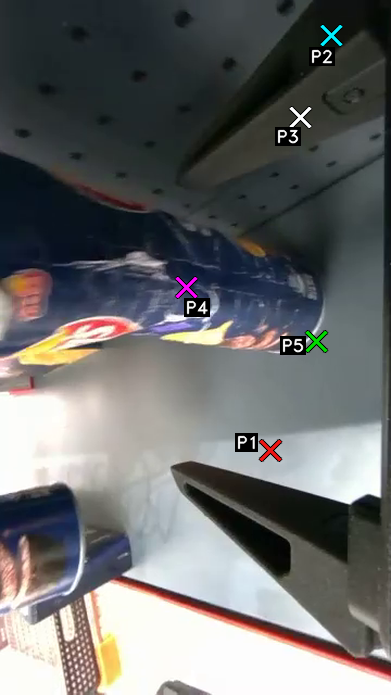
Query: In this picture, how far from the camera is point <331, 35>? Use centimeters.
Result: 6.5 cm.
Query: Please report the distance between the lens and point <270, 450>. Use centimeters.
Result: 26.9 cm.
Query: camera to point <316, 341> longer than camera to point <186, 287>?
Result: Yes.
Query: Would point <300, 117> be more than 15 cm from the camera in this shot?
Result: No.
